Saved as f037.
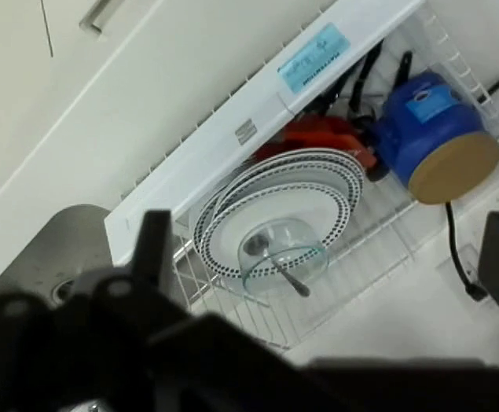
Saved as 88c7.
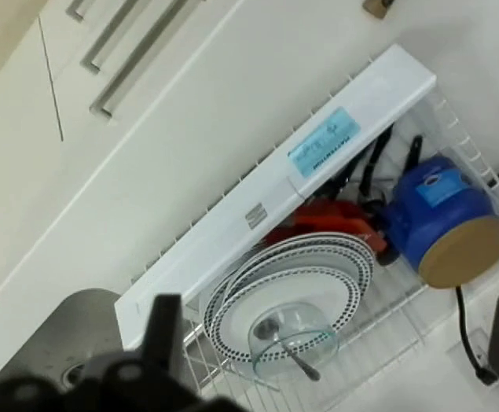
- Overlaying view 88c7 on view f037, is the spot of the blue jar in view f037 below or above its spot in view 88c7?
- Above.
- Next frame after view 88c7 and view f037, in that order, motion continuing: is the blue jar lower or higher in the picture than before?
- Higher.
